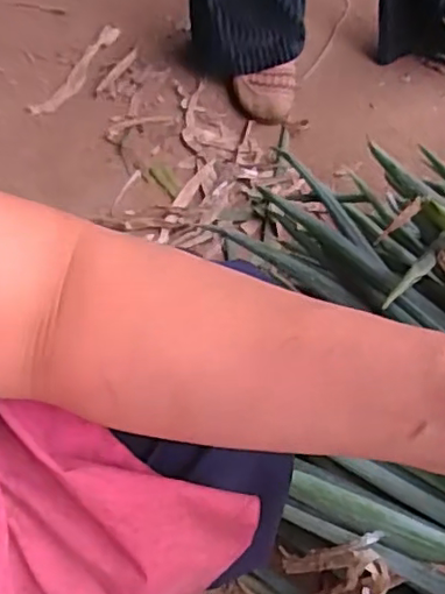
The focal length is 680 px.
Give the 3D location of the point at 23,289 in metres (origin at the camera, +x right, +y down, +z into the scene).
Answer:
(-0.078, -0.001, 0.277)

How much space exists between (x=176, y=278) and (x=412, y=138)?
2.713ft

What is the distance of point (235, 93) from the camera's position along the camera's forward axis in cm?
103.6

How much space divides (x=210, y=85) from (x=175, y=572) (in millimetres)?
842

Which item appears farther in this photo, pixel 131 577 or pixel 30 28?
pixel 30 28

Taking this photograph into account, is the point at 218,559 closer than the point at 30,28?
Yes

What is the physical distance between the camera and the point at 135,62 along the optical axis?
1083mm

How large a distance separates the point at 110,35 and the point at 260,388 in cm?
96.8

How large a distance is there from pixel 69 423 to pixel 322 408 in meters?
0.141

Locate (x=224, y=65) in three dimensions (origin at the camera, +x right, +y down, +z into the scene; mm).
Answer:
(5, -321, 1040)

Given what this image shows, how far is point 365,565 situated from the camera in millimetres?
529

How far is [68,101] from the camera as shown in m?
1.041

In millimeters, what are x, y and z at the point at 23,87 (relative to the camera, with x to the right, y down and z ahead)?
(-290, -298, 1077)

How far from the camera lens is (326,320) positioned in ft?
0.916

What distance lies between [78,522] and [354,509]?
0.263 meters

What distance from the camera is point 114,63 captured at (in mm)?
1081

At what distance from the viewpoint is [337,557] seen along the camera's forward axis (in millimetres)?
555

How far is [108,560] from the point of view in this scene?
34.5 cm

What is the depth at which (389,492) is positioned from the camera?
559 mm

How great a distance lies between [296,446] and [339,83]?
0.909 m
